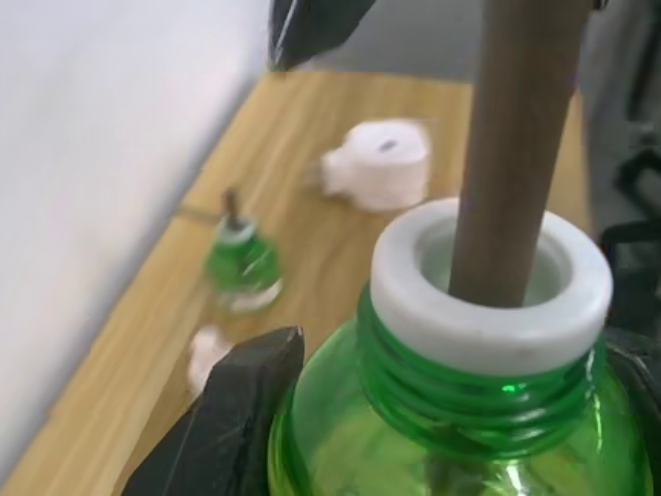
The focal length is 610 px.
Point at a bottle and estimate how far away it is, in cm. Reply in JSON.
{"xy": [461, 484], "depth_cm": 6.3}
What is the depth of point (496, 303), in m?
0.066
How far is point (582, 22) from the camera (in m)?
0.052
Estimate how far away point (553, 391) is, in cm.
6.2
